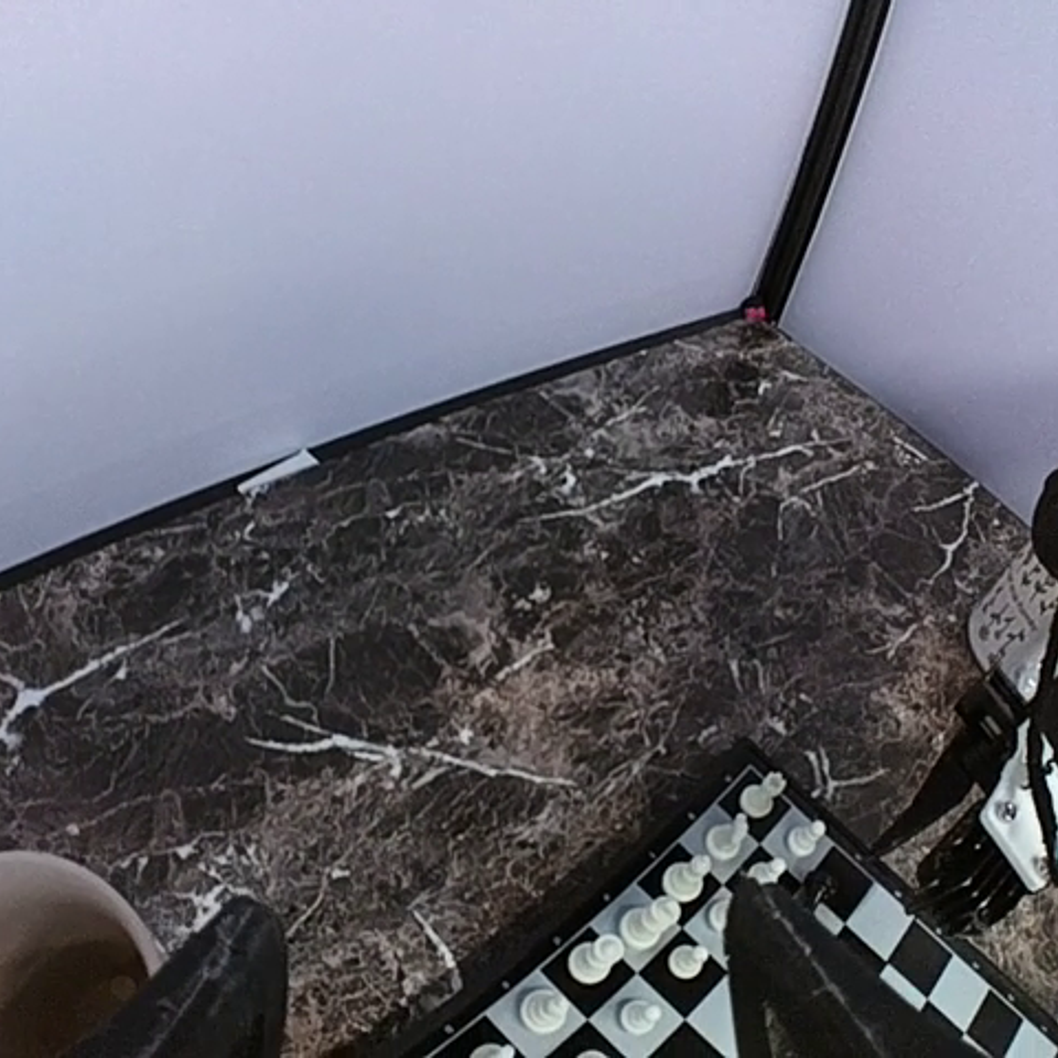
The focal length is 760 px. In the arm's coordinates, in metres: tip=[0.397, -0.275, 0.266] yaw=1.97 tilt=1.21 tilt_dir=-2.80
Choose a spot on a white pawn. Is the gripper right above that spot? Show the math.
White pawn: pixel (594, 957)
Spot straight below the gripper: below the image
Offset right in the image: about 0.074 m
Offset up in the image: about 0.048 m
Image right, in the arm's axes = (cos(yaw), sin(yaw)) = (cos(1.97), sin(1.97)) = (-0.389, 0.921)
Image up, in the arm's axes = (-sin(yaw), cos(yaw)) = (-0.921, -0.389)
Move = offset right * image right + offset up * image up = 0.074 * (-0.389, 0.921) + 0.048 * (-0.921, -0.389) = (-0.073, 0.049) m
Goal = tip + move = (0.397, -0.275) + (-0.073, 0.049) = (0.324, -0.226) m
Length of the move = sqrt((-0.073)^2 + 0.049^2) = 0.088 m
Lined up (within 0.02 m)? 0.088 >= 0.02, so no
